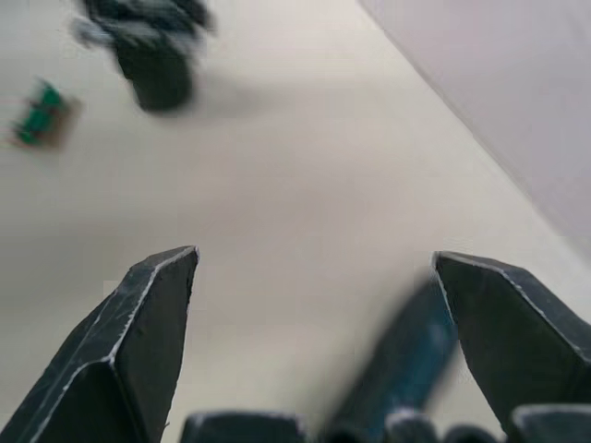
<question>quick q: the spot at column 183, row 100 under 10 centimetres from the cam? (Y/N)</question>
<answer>N</answer>
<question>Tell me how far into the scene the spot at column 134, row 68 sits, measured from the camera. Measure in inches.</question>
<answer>9.6</answer>
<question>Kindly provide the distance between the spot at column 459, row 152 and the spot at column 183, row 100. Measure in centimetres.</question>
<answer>21.6</answer>
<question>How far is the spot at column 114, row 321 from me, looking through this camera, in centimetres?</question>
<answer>6.2</answer>
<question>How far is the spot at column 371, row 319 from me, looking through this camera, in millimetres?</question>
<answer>197</answer>
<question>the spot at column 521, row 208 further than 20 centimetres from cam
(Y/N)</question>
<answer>Y</answer>
